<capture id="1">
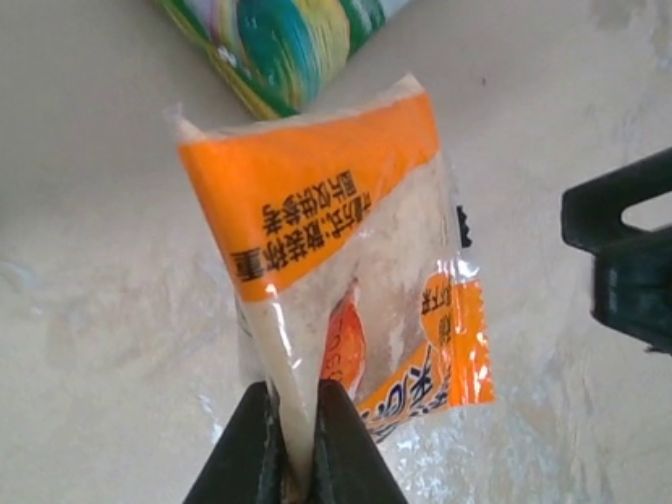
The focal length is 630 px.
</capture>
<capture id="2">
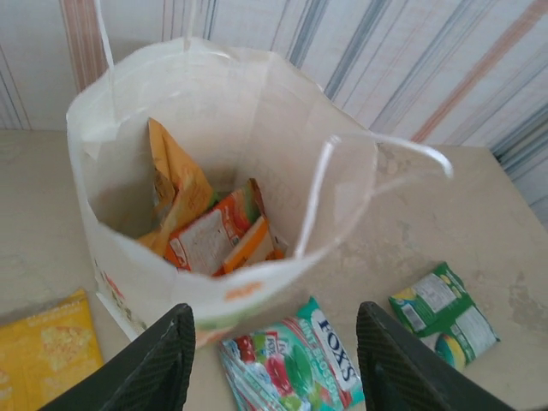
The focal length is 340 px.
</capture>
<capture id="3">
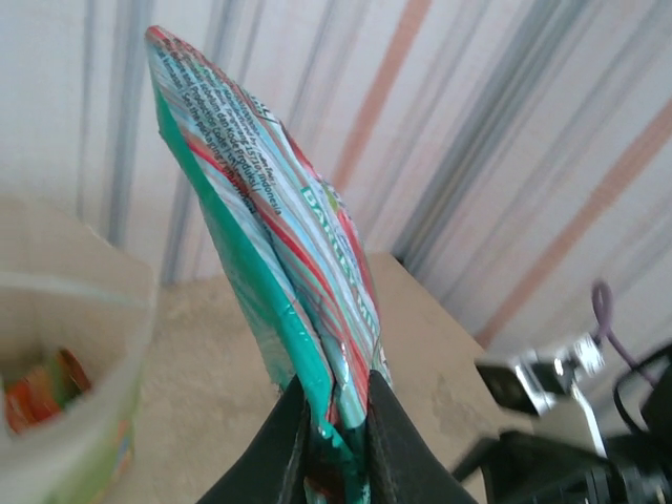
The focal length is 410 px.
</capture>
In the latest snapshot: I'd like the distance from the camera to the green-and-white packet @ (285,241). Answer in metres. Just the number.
0.084
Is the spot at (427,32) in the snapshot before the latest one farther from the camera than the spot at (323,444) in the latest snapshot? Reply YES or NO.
YES.
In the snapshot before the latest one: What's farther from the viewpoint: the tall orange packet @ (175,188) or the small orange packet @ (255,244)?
small orange packet
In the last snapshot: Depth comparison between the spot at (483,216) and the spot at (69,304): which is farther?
spot at (483,216)
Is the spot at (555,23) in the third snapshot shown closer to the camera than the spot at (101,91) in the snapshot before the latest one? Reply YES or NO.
NO.
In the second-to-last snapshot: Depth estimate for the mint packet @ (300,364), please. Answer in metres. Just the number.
0.373
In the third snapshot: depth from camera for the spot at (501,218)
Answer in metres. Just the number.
0.817
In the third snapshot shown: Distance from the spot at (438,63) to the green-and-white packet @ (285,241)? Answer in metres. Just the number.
0.667
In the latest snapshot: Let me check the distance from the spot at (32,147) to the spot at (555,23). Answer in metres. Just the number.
0.814
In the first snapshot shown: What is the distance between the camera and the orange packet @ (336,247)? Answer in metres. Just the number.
0.095
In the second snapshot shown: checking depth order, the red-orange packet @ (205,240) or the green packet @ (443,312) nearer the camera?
red-orange packet
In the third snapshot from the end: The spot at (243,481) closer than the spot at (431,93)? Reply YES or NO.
YES.
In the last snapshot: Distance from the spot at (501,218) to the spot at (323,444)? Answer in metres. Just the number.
0.820
